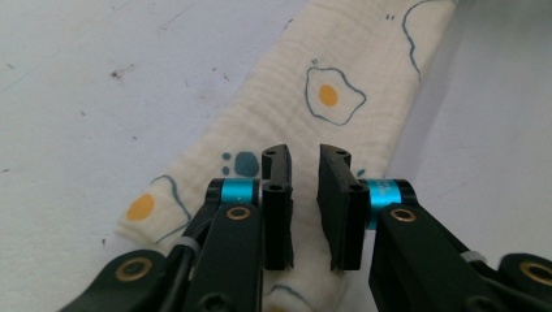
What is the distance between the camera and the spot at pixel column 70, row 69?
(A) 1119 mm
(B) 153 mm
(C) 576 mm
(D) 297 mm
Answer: (B) 153 mm
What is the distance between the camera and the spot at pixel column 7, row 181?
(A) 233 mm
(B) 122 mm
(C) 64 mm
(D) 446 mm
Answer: (B) 122 mm
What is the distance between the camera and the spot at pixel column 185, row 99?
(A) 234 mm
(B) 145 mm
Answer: (B) 145 mm
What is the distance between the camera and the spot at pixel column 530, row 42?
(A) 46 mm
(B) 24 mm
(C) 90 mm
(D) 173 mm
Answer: (D) 173 mm
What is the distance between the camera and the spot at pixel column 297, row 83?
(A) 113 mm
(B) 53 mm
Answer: (A) 113 mm
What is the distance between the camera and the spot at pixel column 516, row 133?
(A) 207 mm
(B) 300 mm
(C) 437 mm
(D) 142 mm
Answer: (D) 142 mm
